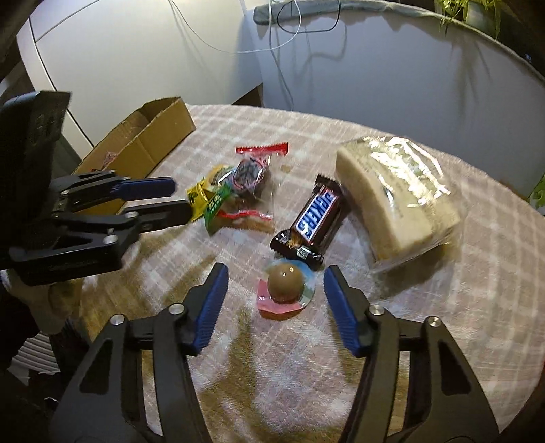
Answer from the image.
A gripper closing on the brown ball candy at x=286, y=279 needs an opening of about 2.6 cm.
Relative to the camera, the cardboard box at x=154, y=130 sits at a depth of 24.9 cm.
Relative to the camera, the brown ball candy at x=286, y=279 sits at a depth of 13.8 cm.
